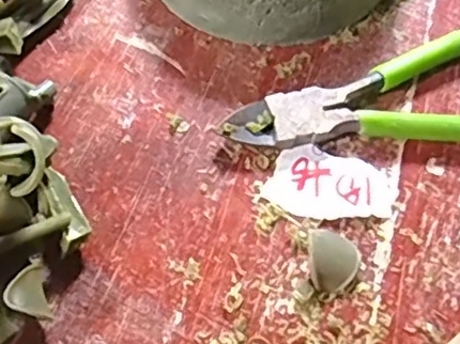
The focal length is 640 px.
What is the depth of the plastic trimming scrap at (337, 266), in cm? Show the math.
Opposite edges: (327, 229), (327, 296)
Real span: about 2.3 cm
Apparent span = 296 - 229 = 67 px
Distance from the camera = focal length * real span / apparent span = 640 * 2.3 / 67 = 22.0 cm
